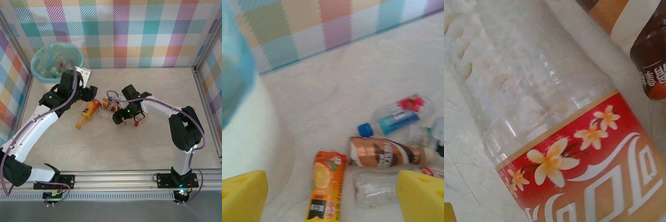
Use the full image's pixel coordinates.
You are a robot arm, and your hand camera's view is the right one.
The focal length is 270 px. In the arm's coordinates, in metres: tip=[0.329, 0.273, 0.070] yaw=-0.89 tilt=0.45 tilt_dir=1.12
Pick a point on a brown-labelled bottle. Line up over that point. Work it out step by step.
Brown-labelled bottle: pixel (650, 28)
Spot straight below the gripper: (577, 216)
Gap right in the image ≈ 0.025 m
Gap up in the image ≈ 0.066 m
Image right, in the arm's axes = (cos(yaw), sin(yaw)) = (cos(-0.89), sin(-0.89)) = (0.629, -0.777)
Image up, in the arm's axes = (-sin(yaw), cos(yaw)) = (0.777, 0.629)
Move = gap right × image right + gap up × image up = 0.025 × (0.629, -0.777) + 0.066 × (0.777, 0.629) = (0.067, 0.022) m
Target = tip + move = (0.329, 0.273) + (0.067, 0.022) = (0.396, 0.295) m
Distance to move = √(0.067² + 0.022²) = 0.071 m
Lined up already (within 0.02 m)? 0.071 ≥ 0.02, so no
